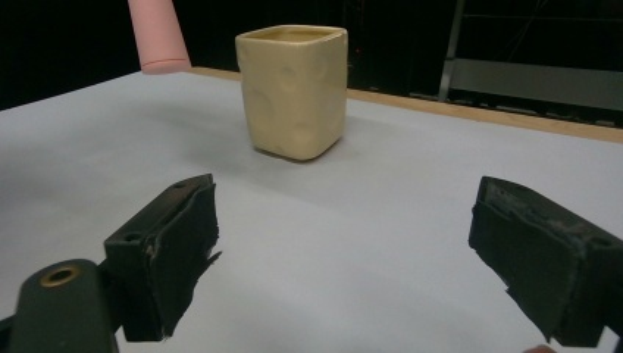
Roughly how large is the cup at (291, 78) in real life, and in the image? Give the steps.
True span ≈ 13.6 cm
Endpoints: (291, 25), (291, 158)
Span in pixels = 158 − 25 = 133 px
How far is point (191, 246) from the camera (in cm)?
7.7
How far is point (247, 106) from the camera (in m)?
0.30
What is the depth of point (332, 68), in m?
0.28
